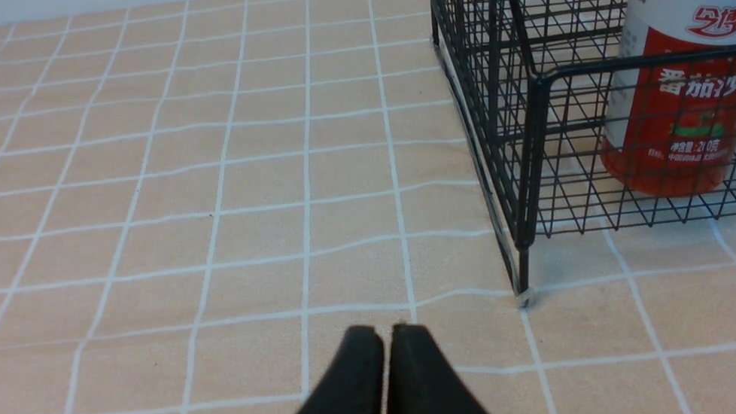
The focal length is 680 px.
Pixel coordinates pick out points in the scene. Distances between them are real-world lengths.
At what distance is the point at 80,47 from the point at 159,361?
31.8cm

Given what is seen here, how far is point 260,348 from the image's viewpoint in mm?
288

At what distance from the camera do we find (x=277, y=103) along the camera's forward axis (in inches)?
16.97

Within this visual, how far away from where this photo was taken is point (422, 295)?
301 millimetres

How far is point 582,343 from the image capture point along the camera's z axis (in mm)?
274

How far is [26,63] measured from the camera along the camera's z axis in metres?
0.503

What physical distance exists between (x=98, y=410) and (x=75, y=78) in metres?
0.285

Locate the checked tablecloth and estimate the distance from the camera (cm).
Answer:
[114,191], 38.0 cm

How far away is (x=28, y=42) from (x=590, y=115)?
0.421 metres

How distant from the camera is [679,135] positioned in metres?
0.251

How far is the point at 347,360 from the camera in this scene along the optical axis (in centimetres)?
10.0

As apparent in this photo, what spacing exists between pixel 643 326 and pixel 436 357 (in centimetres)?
20.5

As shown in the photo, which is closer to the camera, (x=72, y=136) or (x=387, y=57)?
(x=72, y=136)

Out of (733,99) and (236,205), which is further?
(236,205)

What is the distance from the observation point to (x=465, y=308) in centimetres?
29.3

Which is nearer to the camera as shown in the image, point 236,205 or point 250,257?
point 250,257

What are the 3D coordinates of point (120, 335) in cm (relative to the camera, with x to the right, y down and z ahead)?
(-10.9, 5.7, 30.1)

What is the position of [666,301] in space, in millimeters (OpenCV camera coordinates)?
(125, 40, 285)
